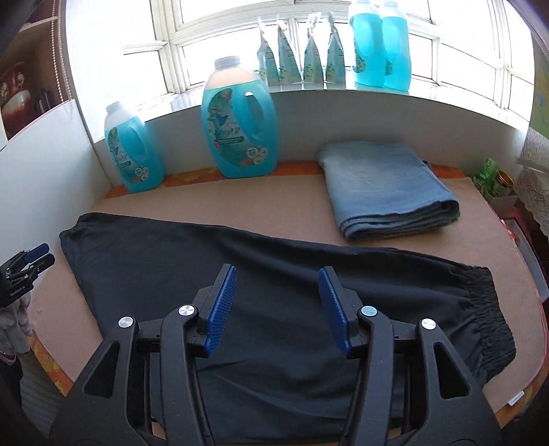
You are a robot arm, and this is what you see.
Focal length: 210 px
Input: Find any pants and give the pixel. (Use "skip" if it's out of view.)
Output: (240, 261)
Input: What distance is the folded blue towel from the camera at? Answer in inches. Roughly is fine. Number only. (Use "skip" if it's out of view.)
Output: 14
